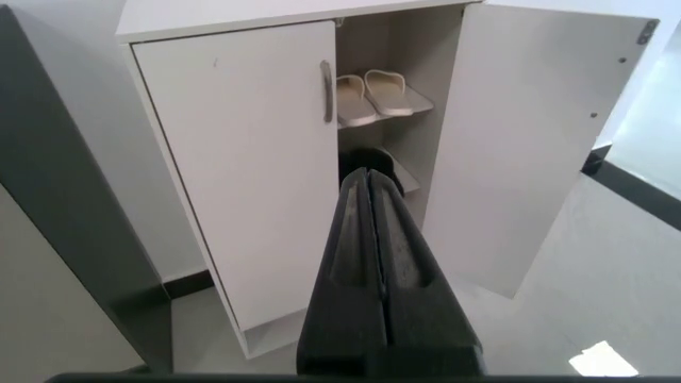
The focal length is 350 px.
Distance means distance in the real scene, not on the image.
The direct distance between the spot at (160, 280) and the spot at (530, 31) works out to 99.4 cm.
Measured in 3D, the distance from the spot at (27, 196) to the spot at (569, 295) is 122.5 cm.
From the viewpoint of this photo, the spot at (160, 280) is 92.9 cm away.
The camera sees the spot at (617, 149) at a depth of 150.0 cm.
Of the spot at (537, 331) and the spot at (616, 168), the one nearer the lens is the spot at (537, 331).
